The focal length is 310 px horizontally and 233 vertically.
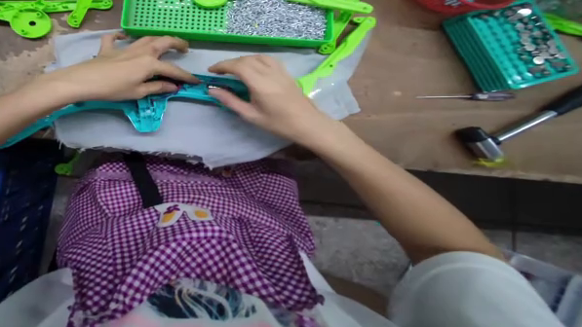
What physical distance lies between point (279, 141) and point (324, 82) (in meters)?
0.104

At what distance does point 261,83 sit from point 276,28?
124 mm

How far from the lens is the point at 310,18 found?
1.168ft

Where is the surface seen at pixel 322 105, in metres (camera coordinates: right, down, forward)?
(0.041, -0.094, 0.414)

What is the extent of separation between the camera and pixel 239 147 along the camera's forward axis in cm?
37.8

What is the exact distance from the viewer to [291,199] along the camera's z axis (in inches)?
20.84

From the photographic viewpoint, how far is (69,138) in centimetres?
30.3

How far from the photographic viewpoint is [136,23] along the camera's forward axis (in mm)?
295

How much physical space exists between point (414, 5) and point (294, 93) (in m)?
0.284

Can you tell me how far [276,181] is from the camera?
0.513 metres

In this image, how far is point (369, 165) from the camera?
0.349 metres

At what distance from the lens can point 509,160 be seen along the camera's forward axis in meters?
0.540

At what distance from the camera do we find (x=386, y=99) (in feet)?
1.456

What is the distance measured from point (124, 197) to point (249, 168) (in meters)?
0.186

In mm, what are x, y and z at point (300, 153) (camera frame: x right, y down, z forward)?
(11, -16, 408)

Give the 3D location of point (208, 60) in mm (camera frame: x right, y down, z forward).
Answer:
(-86, -155, 339)

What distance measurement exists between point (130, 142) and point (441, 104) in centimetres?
39.5
